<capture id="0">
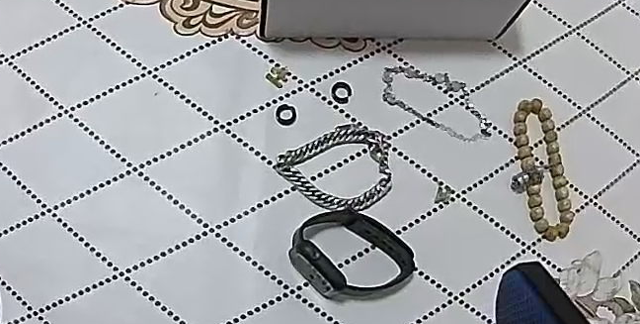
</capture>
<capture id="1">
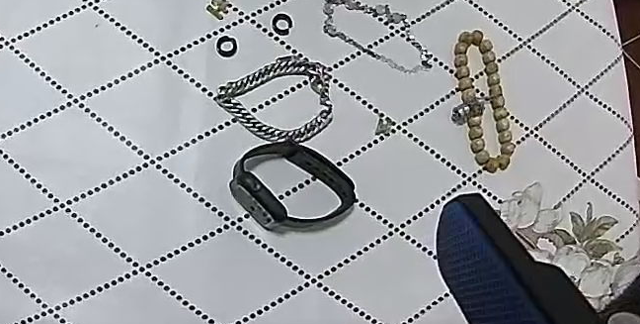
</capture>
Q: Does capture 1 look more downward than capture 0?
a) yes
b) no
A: a
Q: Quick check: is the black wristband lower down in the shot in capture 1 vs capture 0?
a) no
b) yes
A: a
